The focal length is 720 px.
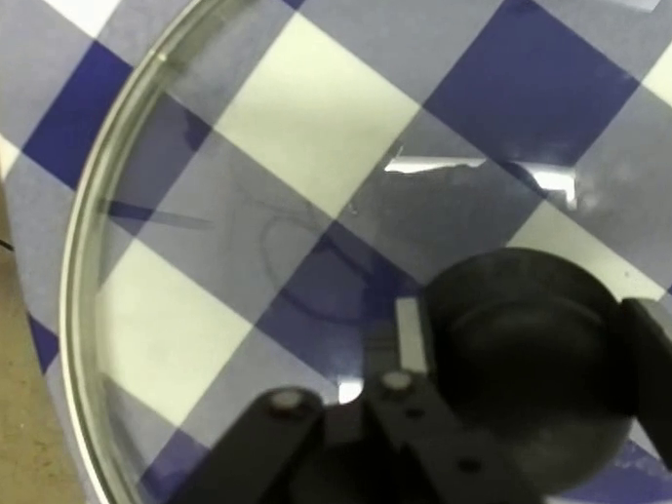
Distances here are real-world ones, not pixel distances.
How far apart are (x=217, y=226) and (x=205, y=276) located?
16 millimetres

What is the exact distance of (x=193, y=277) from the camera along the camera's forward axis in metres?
0.221

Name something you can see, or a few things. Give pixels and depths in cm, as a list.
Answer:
- lid (311, 117): 20.9 cm

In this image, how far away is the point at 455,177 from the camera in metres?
0.205

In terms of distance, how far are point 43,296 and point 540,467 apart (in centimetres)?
15.9

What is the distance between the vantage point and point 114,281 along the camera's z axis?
0.225 m

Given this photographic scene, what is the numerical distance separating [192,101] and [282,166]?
3.2 centimetres

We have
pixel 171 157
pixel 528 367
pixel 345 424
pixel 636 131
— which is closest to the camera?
pixel 345 424

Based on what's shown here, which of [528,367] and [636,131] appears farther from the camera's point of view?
[636,131]

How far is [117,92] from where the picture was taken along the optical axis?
0.711 feet

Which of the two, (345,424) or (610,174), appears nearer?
(345,424)

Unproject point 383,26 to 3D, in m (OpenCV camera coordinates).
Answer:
(0.014, -0.063, 0.202)

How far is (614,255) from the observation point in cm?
20.1

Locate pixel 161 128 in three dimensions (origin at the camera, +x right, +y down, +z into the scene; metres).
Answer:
(-0.051, -0.036, 0.215)

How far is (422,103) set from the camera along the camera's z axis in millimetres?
203

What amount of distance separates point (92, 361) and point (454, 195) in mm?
120

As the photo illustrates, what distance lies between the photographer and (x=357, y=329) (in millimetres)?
216

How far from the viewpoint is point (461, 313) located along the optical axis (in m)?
0.159
